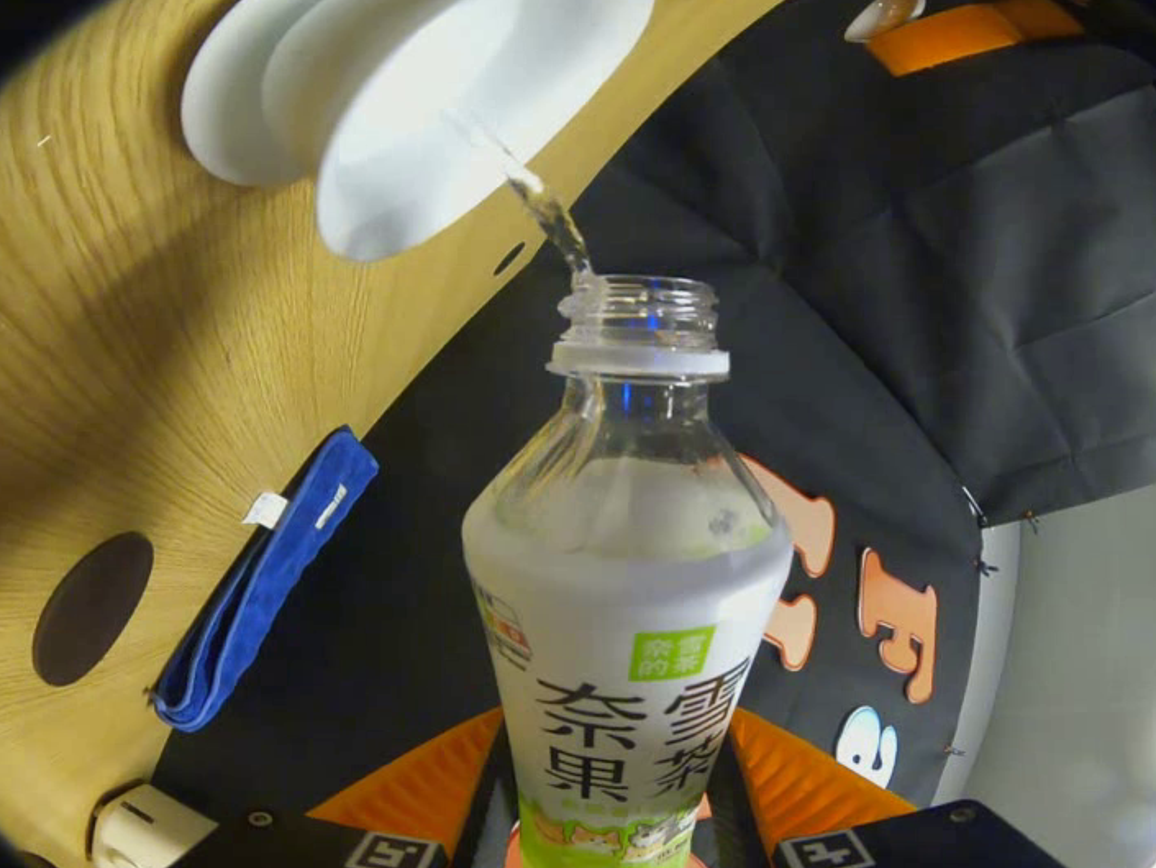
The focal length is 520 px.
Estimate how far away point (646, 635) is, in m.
0.066
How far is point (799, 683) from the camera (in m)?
0.641
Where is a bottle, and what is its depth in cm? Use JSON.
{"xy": [627, 539], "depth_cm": 6.7}
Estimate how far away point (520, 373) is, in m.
0.568
